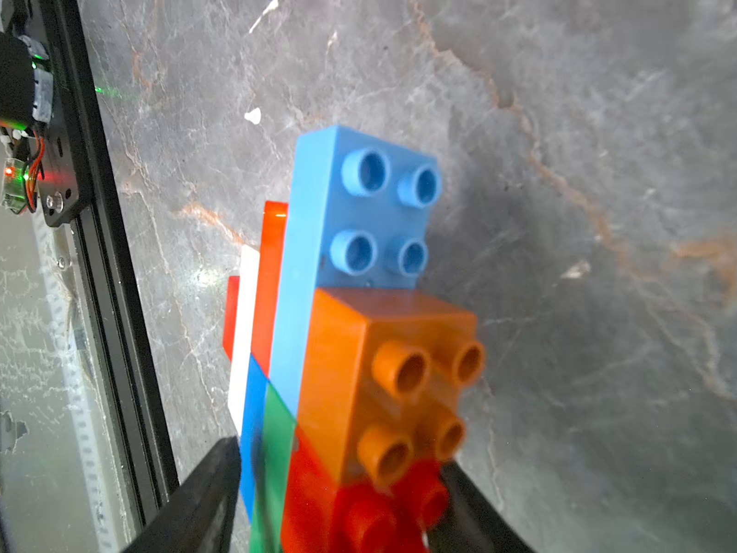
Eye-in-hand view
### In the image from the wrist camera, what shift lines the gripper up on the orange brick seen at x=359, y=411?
right 0.6 cm, up 4.0 cm

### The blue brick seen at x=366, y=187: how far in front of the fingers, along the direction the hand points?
roughly 0.5 cm

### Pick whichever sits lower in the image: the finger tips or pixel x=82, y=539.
pixel x=82, y=539

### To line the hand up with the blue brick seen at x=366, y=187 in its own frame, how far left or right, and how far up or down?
right 0.8 cm, up 7.4 cm

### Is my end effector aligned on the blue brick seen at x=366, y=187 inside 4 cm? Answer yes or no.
no

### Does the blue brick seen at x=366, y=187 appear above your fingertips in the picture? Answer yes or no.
yes

